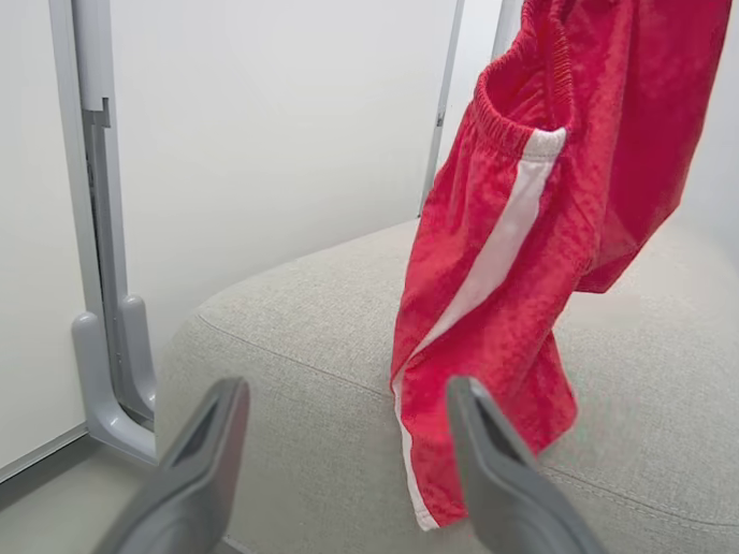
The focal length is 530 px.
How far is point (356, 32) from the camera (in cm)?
101.4
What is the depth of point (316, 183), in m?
1.08
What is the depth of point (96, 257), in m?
0.69
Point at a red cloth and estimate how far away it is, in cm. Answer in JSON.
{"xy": [559, 185], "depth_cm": 29.2}
